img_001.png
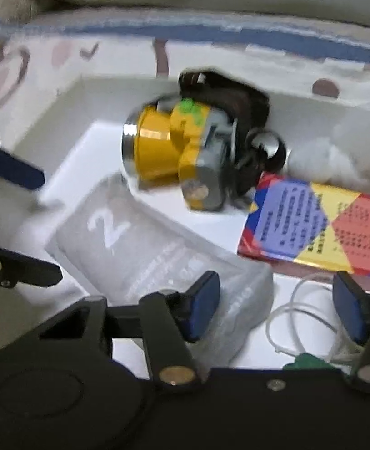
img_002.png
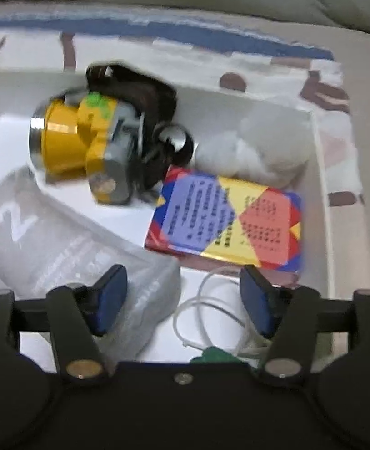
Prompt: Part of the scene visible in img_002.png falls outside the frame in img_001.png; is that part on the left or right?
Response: right

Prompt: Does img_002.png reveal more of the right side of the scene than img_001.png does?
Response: yes

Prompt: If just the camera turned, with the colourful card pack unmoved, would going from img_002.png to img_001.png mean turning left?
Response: yes

